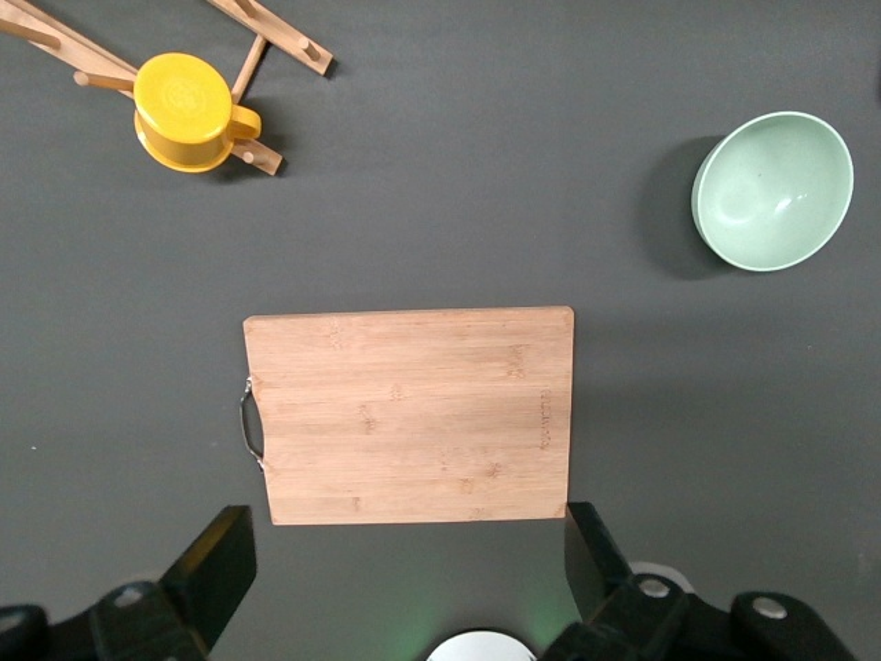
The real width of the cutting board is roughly 0.327 m.
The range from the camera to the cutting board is 0.561 m.
